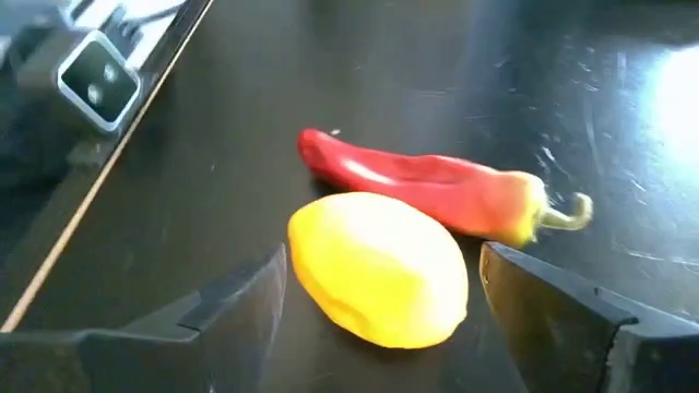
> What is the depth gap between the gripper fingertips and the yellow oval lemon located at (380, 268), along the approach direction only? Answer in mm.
15
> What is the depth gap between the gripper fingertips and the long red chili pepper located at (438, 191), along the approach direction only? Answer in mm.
55
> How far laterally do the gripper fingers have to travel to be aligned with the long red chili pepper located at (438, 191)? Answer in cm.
right: 2.7
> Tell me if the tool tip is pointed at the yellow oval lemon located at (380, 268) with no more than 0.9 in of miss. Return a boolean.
true
